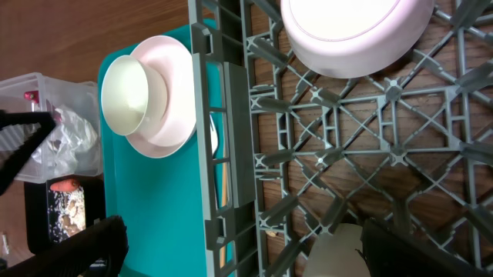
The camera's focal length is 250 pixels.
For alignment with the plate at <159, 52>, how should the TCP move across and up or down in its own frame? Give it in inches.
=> 5.3 in to the left; 1.2 in up
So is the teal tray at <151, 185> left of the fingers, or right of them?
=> left
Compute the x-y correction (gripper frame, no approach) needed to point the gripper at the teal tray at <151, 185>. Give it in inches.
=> 6.3 in to the left; 7.0 in down
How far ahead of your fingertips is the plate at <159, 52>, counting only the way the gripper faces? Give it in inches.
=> about 13.2 in
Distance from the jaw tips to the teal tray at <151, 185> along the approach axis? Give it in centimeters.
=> about 27.9 cm
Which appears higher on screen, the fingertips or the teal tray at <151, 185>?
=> the teal tray at <151, 185>
